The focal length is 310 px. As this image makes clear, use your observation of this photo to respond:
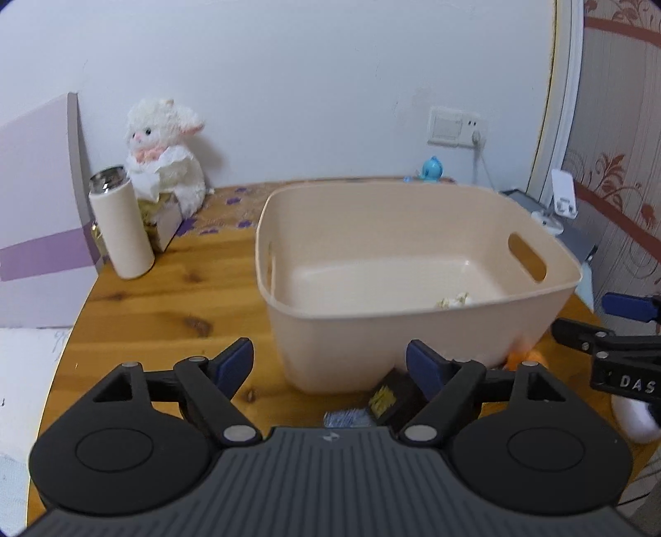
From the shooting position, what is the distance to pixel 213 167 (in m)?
0.599

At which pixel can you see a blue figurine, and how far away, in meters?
(431, 168), 0.620 meters

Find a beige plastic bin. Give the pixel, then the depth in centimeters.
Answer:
(343, 247), 38.7 centimeters

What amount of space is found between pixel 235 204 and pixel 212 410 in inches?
21.22

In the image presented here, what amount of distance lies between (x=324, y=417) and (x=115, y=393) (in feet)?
0.601

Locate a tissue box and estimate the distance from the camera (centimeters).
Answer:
[163,219], 42.9 centimeters

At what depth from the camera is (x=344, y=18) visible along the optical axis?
458 millimetres

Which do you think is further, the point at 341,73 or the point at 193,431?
the point at 341,73

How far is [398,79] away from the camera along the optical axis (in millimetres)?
560

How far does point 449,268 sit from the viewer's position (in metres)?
0.409

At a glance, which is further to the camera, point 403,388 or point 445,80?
point 445,80

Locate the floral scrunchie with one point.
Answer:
(454, 299)

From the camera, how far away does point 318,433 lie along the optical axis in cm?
6.0

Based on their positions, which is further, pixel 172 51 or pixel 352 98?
pixel 352 98

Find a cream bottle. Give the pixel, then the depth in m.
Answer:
(122, 231), 0.334 m

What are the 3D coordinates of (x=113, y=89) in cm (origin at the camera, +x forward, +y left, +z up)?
(42.6, 44.3, 36.4)

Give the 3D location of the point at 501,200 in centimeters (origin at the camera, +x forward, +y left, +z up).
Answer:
(34.8, -21.9, 8.8)

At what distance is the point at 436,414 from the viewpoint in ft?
0.220

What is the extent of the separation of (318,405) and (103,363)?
24.3 cm

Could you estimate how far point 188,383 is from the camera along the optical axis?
79mm

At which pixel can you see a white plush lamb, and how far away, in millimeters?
(165, 165), 438 millimeters

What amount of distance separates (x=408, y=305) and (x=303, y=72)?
0.483 m

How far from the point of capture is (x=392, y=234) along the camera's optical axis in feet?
1.271
